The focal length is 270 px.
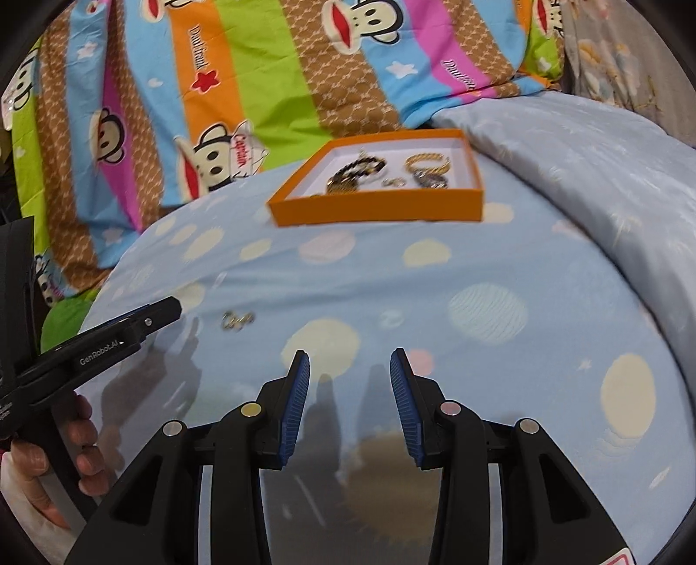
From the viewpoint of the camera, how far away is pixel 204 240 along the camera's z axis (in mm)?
310

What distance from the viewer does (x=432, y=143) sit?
34.1 centimetres

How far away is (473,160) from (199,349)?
0.311m

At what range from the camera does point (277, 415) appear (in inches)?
2.99

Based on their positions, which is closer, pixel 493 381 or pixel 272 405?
pixel 272 405

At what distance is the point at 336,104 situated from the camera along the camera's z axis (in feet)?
1.470

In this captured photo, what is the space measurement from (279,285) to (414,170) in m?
0.211

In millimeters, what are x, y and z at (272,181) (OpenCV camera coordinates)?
(-121, -176, 387)

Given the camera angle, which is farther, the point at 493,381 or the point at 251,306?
the point at 251,306

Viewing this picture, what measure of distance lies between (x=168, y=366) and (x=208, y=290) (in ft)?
0.271

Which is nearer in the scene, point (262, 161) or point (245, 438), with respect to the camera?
point (245, 438)

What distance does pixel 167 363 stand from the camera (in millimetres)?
182

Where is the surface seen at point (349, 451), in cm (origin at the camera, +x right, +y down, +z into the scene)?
(0.0, 7.8, 11.7)

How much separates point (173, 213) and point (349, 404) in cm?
52.4

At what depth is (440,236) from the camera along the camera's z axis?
0.681ft

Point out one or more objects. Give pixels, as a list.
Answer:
- pale blue quilt (587, 165)
- gold chain bangle (426, 163)

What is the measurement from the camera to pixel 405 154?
0.347 meters

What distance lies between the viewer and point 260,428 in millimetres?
70
